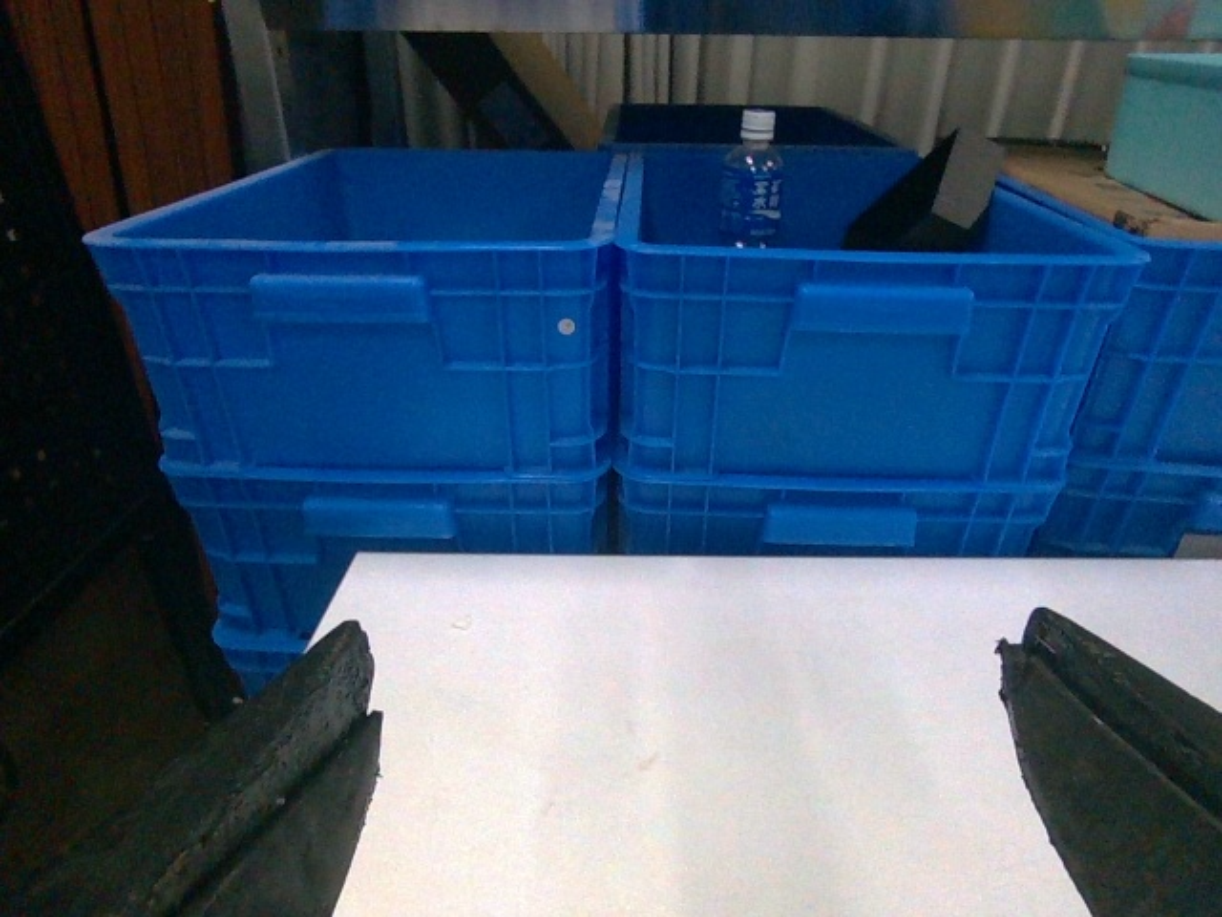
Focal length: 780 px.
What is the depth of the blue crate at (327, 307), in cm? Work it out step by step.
True span ~ 29.8 cm
Edge pixels: (123, 304), (608, 313)
Span in pixels = sqrt((608 - 123)**2 + (313 - 304)**2) = 485 px
Distance from the camera = focal length * true span / span in pixels = 780 * 29.8 / 485 = 47.9 cm
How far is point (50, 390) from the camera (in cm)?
75.7
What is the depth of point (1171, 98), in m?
0.609
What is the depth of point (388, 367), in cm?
48.3
